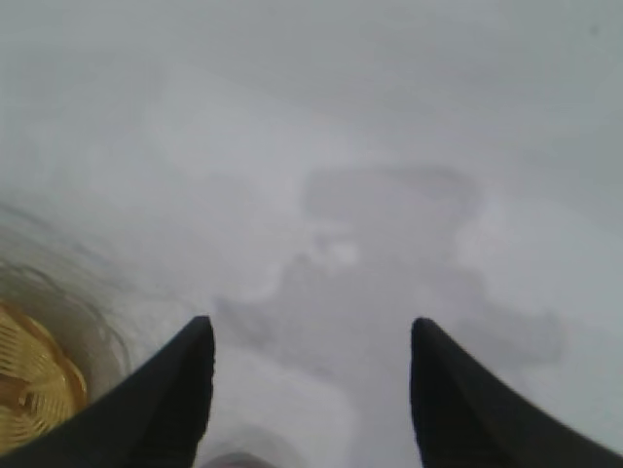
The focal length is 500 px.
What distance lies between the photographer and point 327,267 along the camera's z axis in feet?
0.814

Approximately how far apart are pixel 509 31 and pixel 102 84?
210 millimetres

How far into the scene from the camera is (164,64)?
26.6cm

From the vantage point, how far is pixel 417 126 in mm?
245

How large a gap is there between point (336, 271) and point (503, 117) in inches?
4.29

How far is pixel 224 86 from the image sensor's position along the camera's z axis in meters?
0.261

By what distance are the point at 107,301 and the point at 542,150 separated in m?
0.230

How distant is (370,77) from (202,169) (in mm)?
97

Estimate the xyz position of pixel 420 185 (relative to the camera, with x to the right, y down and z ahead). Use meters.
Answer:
(0.051, -0.018, 0.244)

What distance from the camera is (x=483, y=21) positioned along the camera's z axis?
0.243 metres

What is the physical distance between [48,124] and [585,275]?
0.283 metres

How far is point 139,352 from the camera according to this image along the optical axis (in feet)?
0.852

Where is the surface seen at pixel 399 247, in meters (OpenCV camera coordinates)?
(0.041, 0.012, 0.243)

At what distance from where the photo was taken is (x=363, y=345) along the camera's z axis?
0.243 metres

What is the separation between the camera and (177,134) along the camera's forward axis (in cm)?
26.3

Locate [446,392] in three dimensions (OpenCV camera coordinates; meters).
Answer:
(0.025, 0.032, 0.096)

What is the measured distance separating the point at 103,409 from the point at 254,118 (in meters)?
0.197

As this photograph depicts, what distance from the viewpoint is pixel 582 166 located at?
0.765 feet
